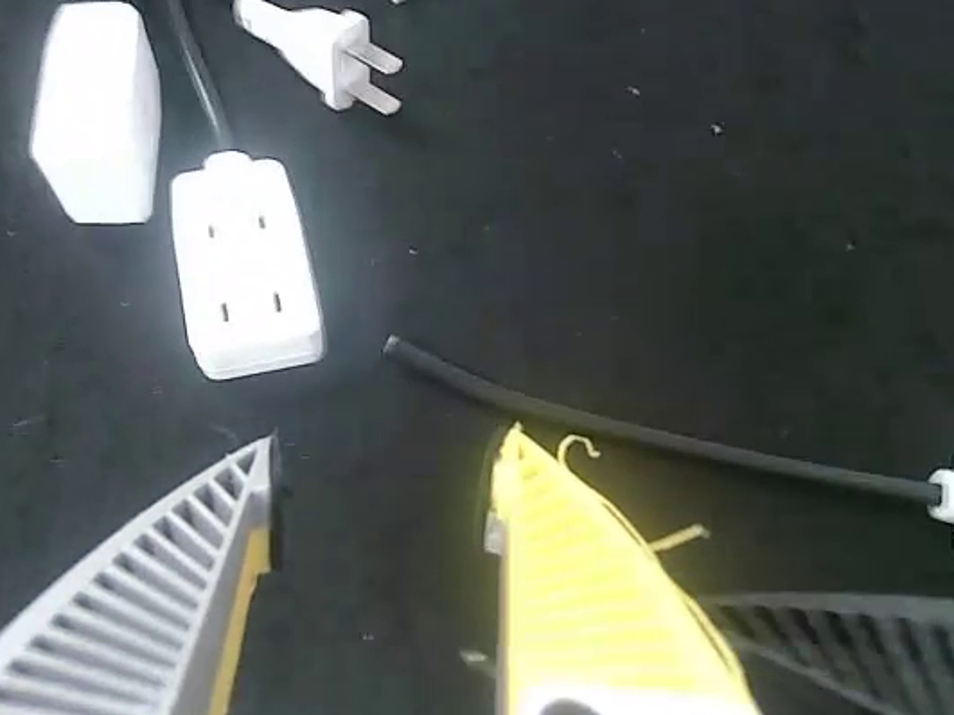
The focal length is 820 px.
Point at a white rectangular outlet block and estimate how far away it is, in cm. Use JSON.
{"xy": [250, 304], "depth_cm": 18.1}
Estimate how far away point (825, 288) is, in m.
0.206
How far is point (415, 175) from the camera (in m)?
0.217
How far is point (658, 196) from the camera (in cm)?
21.5
